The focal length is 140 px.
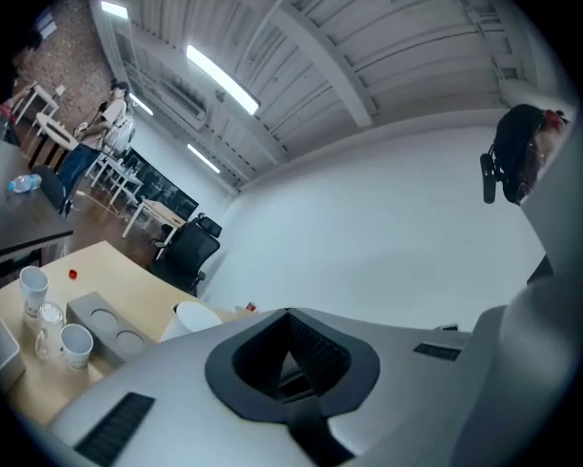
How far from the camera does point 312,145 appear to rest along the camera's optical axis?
1.922 m

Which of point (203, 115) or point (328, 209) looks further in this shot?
point (203, 115)

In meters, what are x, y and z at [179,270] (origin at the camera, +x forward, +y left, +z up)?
(1.458, 1.361, -0.450)

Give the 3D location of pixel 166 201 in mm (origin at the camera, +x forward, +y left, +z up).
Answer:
(3622, 3953, 1017)

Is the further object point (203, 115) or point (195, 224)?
point (203, 115)

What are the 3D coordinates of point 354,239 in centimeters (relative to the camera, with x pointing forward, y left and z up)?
(74.4, -34.2, -3.3)

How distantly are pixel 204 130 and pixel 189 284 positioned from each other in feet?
12.467

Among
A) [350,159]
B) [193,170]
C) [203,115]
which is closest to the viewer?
[350,159]

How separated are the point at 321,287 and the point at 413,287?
42.0cm

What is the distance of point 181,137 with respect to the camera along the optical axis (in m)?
3.069

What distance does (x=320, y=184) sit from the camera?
135.5 cm

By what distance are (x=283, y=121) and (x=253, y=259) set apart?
213.3cm

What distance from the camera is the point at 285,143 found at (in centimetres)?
237.6

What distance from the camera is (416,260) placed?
469 mm

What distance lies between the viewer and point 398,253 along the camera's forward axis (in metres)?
0.541

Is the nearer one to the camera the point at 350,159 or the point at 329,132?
the point at 350,159

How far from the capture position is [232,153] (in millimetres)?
3524

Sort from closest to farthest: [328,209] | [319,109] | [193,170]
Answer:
[328,209], [319,109], [193,170]

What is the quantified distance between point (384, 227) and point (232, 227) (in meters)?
2.524

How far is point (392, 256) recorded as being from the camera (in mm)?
552

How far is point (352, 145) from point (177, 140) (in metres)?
4.635

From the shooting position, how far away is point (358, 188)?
954 mm

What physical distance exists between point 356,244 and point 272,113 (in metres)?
2.366
